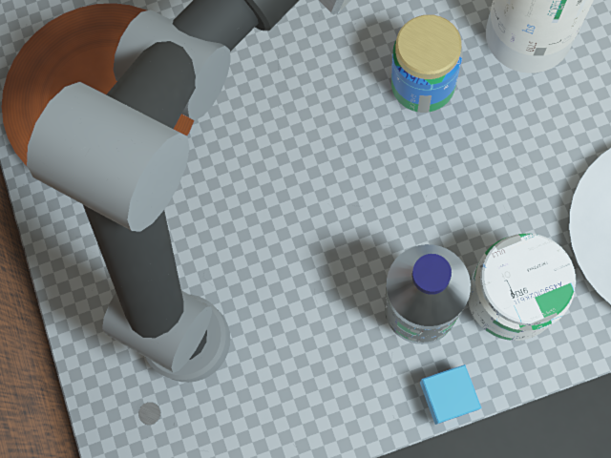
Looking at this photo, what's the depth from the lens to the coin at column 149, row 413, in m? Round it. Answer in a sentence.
The distance from the camera to the coin at column 149, row 413 is 0.85 m.
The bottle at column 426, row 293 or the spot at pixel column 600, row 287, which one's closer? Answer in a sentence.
When the spot at pixel column 600, row 287 and the bottle at column 426, row 293 are compared by distance to the camera, the closer is the bottle at column 426, row 293.
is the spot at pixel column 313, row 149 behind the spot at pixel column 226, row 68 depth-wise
Yes.
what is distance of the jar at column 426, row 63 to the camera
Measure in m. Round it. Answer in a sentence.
The picture puts the jar at column 426, row 63 at a depth of 0.81 m.
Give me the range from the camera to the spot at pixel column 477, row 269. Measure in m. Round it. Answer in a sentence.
The distance between the camera and the spot at pixel column 477, row 269 comes out to 0.78 m.
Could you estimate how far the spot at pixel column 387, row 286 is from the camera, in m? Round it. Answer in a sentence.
Along the camera's viewing axis, the spot at pixel column 387, row 286 is 0.74 m out.
